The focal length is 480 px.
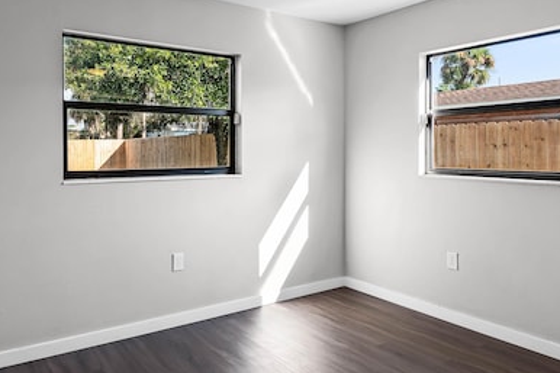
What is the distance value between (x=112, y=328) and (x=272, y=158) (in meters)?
1.75

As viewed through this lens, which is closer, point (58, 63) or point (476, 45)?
point (58, 63)

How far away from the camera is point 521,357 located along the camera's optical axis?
10.2 ft

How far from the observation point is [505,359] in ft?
10.1

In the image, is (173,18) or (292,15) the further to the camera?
(292,15)

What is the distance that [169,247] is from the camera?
3.48 meters

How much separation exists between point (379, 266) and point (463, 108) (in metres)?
1.51

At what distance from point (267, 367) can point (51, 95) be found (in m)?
2.12

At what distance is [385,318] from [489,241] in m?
0.96

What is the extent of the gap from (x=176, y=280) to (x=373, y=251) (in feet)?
5.74

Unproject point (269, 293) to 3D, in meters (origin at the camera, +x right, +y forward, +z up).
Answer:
(-0.09, 4.05, -0.88)

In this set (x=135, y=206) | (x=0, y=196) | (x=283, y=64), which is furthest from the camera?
(x=283, y=64)

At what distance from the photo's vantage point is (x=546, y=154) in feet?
10.4

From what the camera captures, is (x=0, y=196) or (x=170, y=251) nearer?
(x=0, y=196)

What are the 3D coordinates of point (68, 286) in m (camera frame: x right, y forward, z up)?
(-1.34, 3.06, -0.63)

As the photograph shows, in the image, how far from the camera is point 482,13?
333 cm

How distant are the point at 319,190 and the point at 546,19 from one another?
85.5 inches

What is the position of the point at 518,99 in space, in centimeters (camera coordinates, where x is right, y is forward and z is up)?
(161, 328, 59)

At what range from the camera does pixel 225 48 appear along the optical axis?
12.0ft

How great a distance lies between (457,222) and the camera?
11.9ft

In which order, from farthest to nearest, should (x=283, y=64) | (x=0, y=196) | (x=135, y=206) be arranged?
(x=283, y=64) → (x=135, y=206) → (x=0, y=196)

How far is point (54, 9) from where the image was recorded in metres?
2.87

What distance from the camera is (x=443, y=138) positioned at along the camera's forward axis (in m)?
3.78
